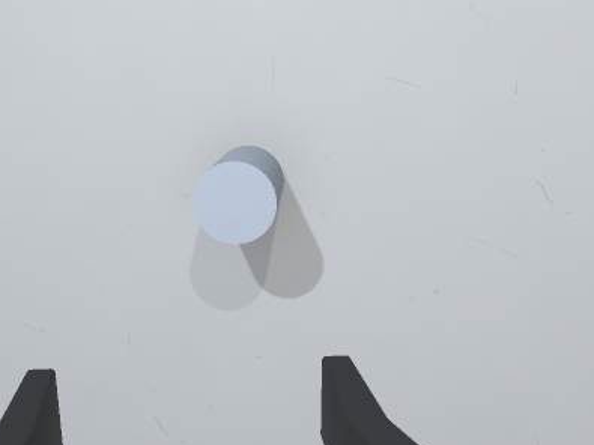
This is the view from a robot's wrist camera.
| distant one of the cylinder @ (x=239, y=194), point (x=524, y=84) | point (x=524, y=84) |
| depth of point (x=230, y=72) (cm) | 41.6 |
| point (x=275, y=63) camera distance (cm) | 41.4 |
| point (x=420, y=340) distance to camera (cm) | 45.0 |
